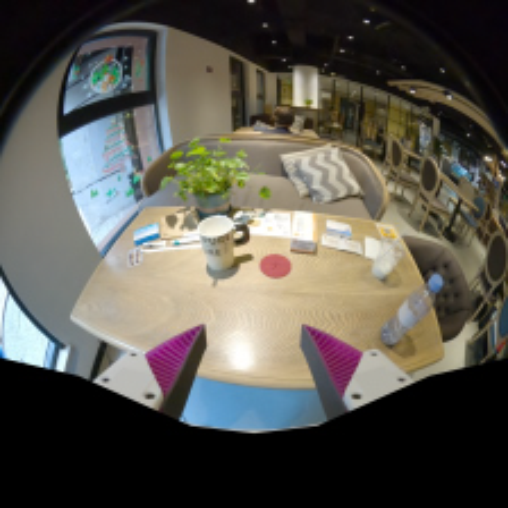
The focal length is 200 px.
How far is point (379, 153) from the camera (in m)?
4.35
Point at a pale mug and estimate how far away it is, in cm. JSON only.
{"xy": [218, 241], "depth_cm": 47.0}
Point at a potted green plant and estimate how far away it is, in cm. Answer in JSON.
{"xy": [209, 175], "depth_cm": 59.8}
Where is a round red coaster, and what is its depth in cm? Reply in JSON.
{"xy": [275, 266], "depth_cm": 55.9}
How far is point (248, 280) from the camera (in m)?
0.53
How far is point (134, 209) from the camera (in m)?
1.46
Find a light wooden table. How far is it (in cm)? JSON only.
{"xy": [250, 318], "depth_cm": 44.3}
